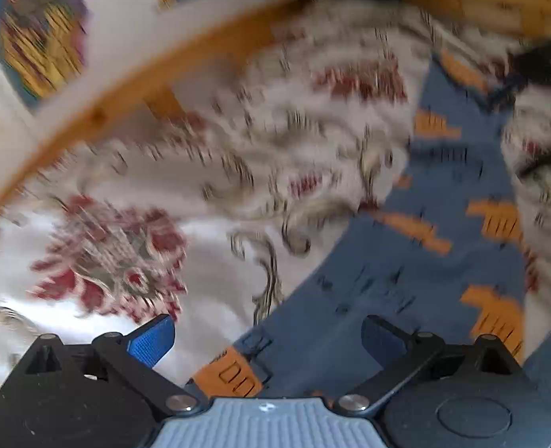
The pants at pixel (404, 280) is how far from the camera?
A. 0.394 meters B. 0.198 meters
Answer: B.
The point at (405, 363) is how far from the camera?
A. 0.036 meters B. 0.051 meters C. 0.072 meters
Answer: C.
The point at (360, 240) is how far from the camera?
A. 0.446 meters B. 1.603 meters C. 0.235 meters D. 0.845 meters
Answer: C.
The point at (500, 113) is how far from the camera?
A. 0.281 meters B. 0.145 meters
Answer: A.
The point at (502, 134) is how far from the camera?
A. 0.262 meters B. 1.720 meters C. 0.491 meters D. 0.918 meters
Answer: A.
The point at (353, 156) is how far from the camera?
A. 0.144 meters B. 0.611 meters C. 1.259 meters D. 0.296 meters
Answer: D.
